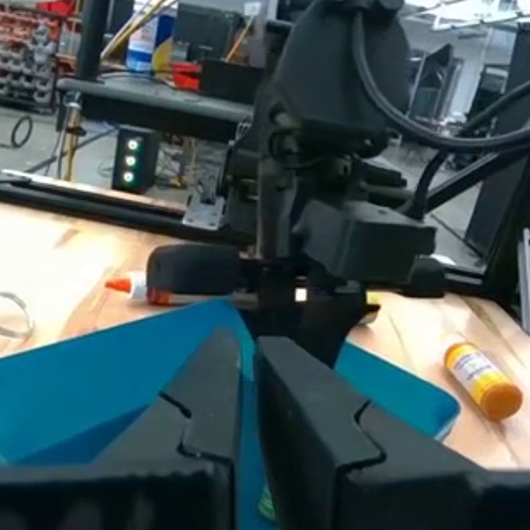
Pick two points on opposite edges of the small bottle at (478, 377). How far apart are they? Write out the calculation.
Real size ≈ 9.6 cm
Endpoints: (448, 347), (514, 413)
Size in pixels = √((514 − 448)² + (413 − 347)²) = 93 px
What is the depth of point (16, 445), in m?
0.30
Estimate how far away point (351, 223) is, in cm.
28.0
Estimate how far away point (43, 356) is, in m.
0.33
